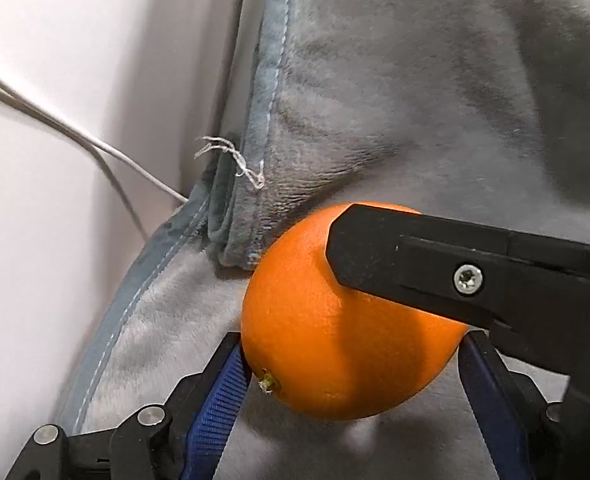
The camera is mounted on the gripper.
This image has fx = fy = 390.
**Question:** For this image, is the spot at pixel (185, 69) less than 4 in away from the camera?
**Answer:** no

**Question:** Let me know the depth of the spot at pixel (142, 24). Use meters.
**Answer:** 0.138 m

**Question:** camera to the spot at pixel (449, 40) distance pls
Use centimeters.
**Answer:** 14.5 cm

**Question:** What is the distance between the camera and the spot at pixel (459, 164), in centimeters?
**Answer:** 17.7 cm

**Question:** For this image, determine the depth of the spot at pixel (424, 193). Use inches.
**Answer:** 7.1 in

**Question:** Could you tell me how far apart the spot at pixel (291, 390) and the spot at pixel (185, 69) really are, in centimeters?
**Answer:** 17.1 cm

